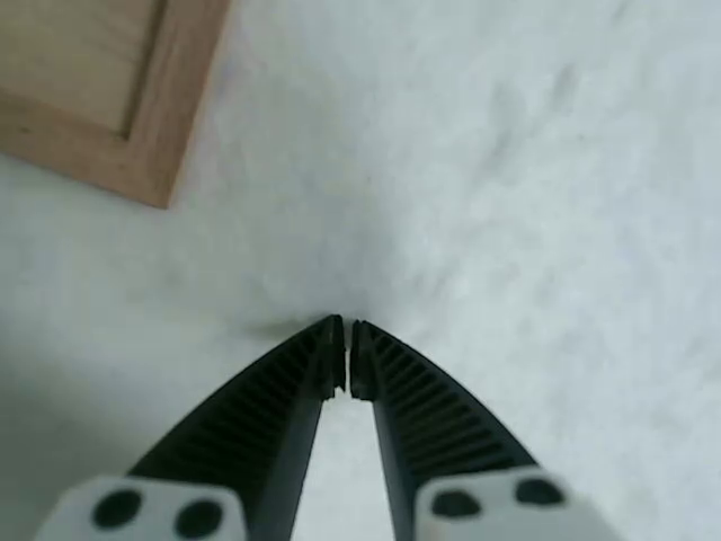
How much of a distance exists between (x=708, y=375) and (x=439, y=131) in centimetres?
9.2

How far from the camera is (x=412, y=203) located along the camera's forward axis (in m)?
0.113

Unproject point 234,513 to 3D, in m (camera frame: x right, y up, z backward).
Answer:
(-0.016, -0.034, -0.069)

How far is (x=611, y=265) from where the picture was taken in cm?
11.9

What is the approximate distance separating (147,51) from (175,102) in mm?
11

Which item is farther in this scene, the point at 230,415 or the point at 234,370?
the point at 234,370

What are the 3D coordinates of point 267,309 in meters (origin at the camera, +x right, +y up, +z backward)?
(-0.020, -0.011, -0.118)

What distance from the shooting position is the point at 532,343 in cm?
12.4

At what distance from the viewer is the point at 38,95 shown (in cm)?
10.0

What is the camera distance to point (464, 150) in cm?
11.0

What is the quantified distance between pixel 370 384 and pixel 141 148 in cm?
6.6

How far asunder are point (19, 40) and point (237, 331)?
7.3 cm

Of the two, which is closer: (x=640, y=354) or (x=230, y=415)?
(x=230, y=415)

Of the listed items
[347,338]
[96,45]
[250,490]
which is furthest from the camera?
[347,338]

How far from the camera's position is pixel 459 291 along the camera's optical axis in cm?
11.9

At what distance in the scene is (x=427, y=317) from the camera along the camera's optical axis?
120mm

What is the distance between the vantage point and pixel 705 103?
0.110 m

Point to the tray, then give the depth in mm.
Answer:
(147,123), 101 mm
